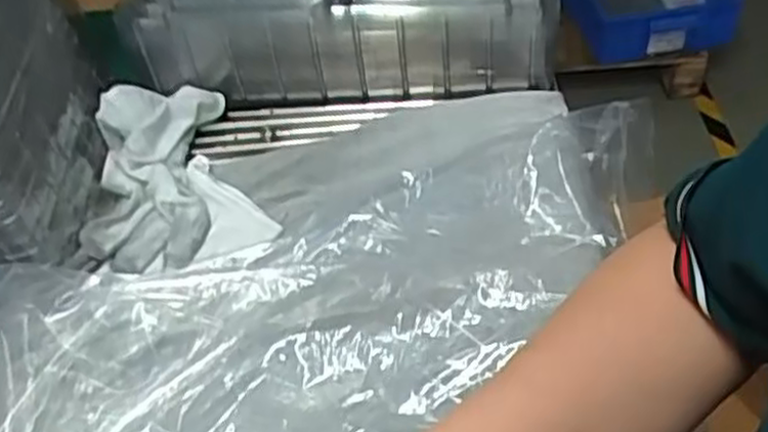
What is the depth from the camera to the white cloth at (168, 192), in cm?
47.8
